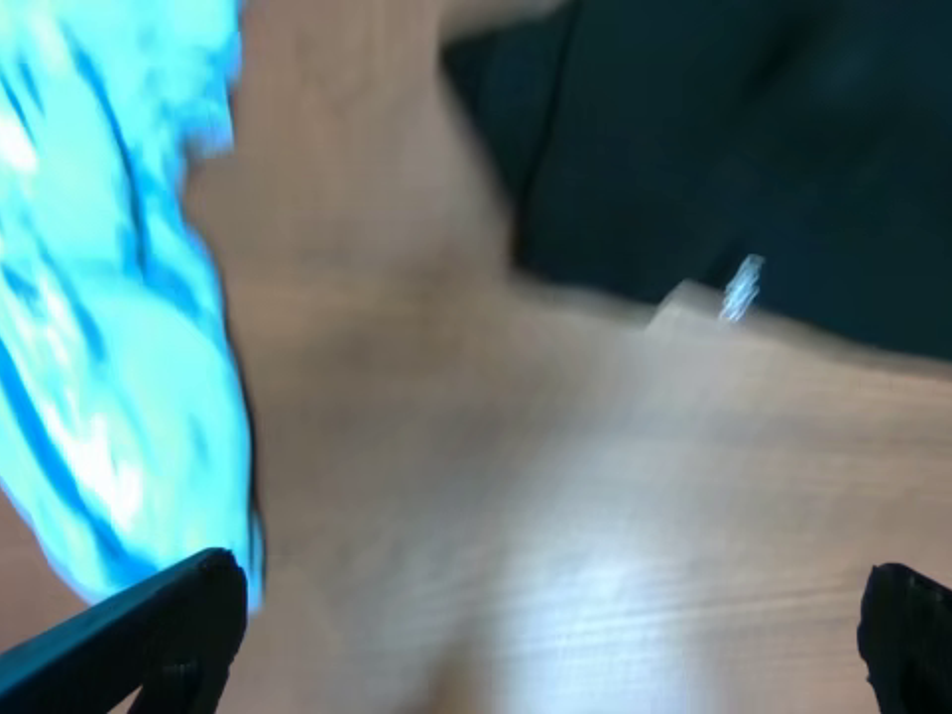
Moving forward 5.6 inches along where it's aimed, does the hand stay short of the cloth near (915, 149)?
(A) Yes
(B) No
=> A
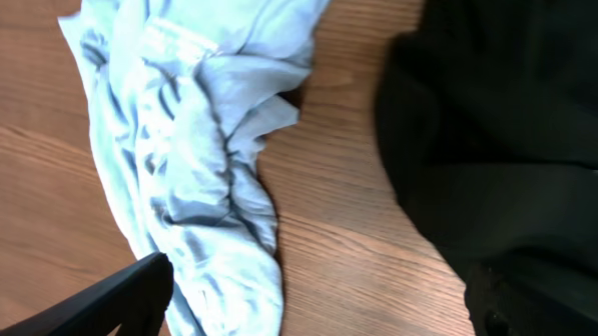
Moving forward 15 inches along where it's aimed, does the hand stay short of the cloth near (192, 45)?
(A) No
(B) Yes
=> A
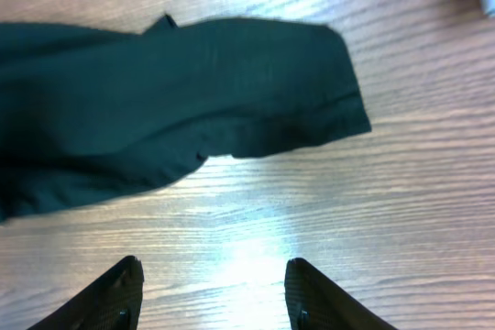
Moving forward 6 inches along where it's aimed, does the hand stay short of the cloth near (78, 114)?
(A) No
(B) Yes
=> B
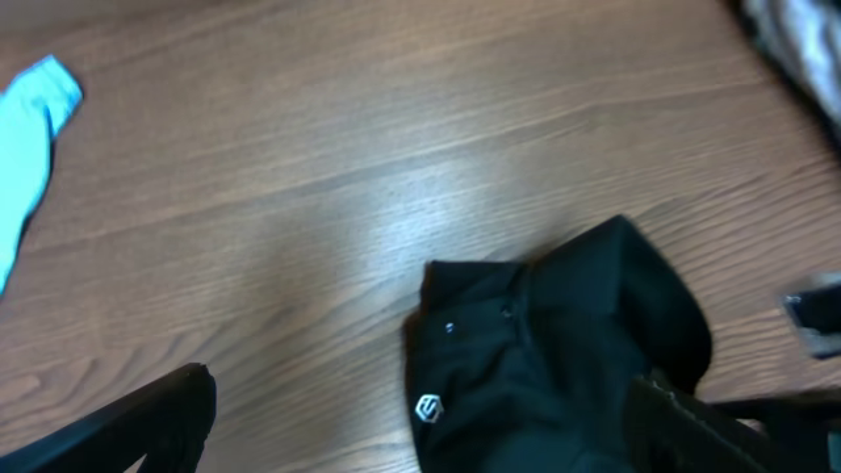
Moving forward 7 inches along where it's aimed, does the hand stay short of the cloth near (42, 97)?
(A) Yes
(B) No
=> A
